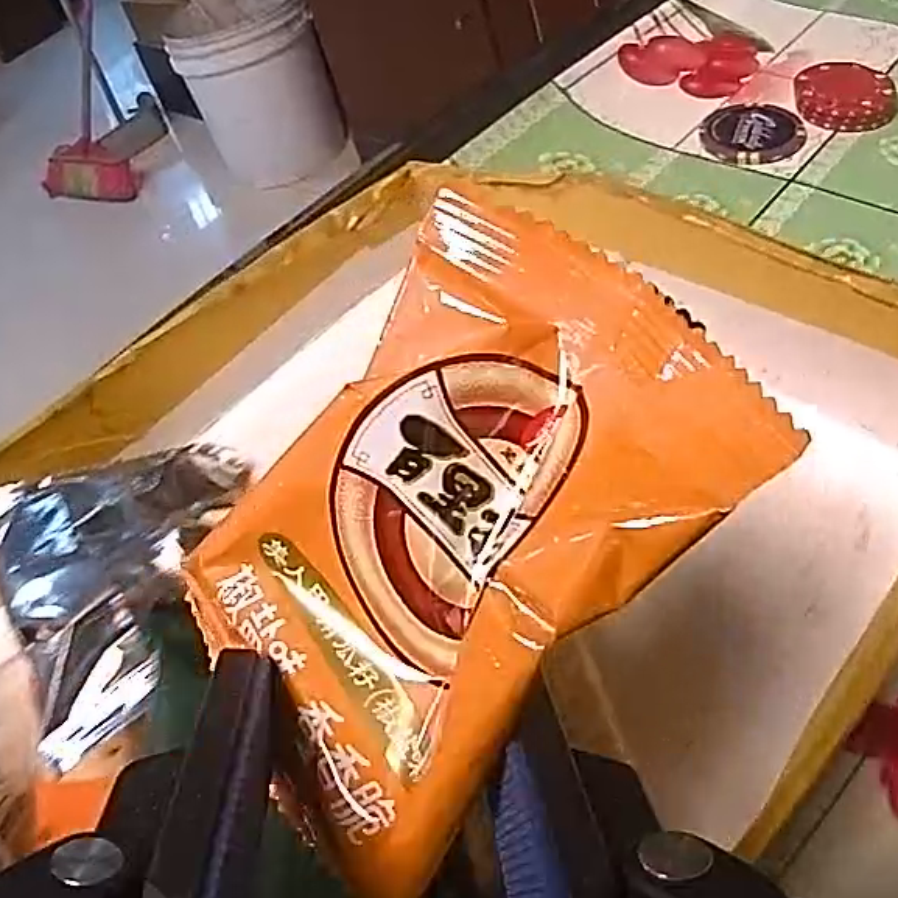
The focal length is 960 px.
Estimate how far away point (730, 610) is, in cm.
18.5
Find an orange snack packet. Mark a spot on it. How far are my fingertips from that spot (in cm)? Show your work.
Where the fingertips would meet: at (377, 694), depth ≈ 12.9 cm
Orange snack packet: at (547, 430), depth ≈ 10.9 cm
Ahead = object depth − fingertip depth = 10.9 − 12.9 = -2.0 cm
Right of the fingertips ≈ 1.9 cm
Down from the fingertips ≈ -3.7 cm
Distance = √(ahead² + right² + down²) = √((-2.0)² + 1.9² + (-3.7)²) = 4.6 cm
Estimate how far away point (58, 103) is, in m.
2.722
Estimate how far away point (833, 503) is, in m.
0.193
